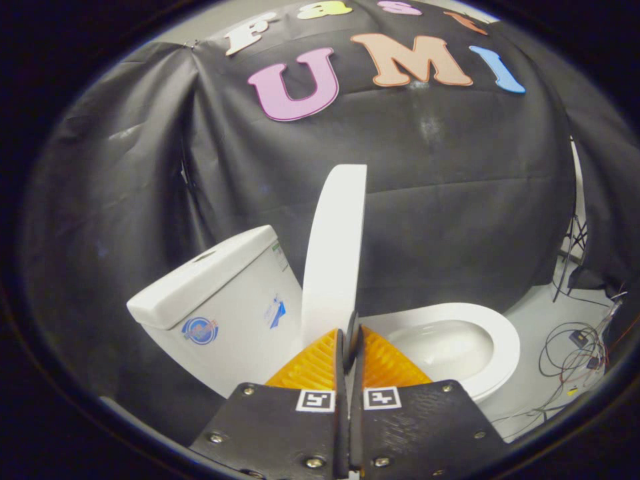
> Say which is more distant from the camera: the surface at <328, 282> or the surface at <445, 239>.
My answer is the surface at <445, 239>.
> Give me the depth of the tank. If it isn't there, say can't see it.
Looks like 0.268 m.
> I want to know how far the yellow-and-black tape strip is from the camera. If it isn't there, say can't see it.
can't see it
